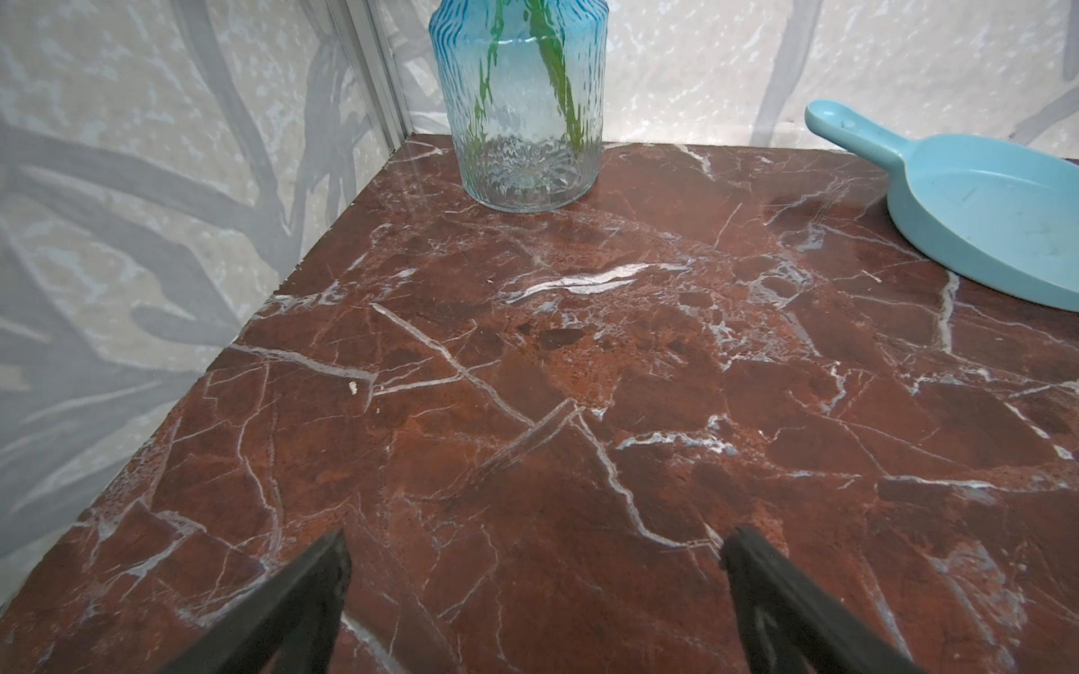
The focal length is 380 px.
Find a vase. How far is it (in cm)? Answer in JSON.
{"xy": [518, 52], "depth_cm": 24.5}
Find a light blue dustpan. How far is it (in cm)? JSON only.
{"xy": [983, 200], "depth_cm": 26.9}
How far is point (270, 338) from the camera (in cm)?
24.2
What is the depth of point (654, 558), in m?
0.15
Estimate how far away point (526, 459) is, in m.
0.18
